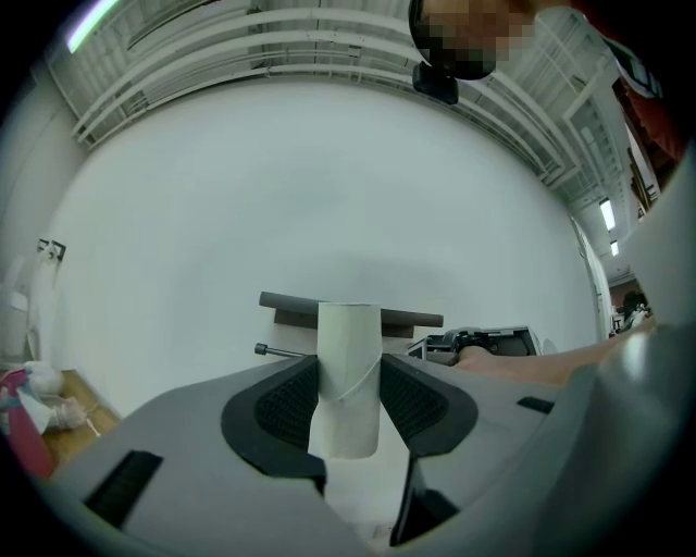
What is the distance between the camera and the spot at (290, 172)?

39.8 centimetres

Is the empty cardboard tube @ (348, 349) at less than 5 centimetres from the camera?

no

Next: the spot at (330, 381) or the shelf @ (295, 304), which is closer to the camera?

the spot at (330, 381)

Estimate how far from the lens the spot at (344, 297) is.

32.1 centimetres

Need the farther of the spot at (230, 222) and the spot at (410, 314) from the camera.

the spot at (230, 222)

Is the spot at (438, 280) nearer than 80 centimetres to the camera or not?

yes

